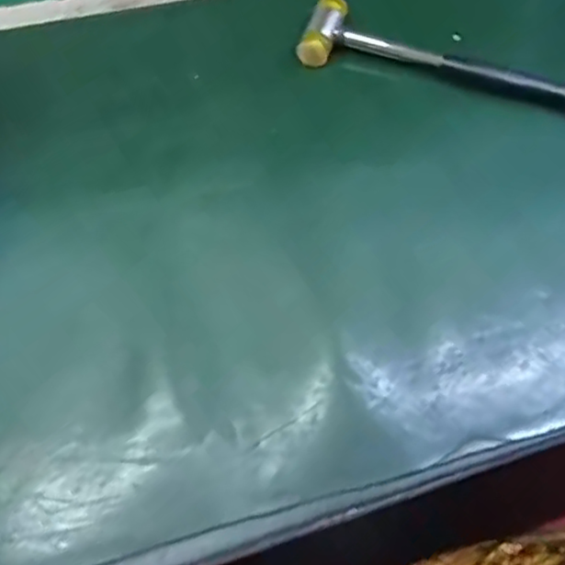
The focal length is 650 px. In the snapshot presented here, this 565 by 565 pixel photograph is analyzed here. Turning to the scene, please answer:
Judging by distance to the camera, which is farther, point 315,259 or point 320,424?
point 315,259

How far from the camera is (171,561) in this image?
36.9cm

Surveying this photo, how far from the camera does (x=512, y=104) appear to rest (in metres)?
0.470

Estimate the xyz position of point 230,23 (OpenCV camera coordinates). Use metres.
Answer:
(-0.041, -0.204, 0.493)

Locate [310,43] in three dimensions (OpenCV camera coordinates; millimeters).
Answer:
(21, -181, 473)

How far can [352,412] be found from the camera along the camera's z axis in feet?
1.297

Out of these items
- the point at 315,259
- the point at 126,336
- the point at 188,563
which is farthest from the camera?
the point at 315,259

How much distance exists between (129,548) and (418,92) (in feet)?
1.163

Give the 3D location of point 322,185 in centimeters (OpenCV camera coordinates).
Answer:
(3.0, -7.4, 48.3)

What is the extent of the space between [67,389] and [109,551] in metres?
0.090

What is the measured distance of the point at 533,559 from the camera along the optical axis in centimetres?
39.7

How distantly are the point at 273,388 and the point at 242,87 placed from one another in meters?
0.228

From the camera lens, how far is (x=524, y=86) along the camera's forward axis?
46.2cm

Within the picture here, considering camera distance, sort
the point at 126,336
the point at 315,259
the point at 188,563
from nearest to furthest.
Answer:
the point at 188,563 < the point at 126,336 < the point at 315,259

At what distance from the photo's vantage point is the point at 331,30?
47.6 centimetres

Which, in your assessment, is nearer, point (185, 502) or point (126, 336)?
point (185, 502)

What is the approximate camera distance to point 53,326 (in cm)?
41.7

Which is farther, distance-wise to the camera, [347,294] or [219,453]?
[347,294]

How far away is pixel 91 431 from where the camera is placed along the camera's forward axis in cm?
39.1

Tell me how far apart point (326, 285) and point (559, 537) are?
0.698 ft

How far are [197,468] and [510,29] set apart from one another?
497 mm

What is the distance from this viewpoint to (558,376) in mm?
387

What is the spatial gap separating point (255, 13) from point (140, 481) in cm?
34.4
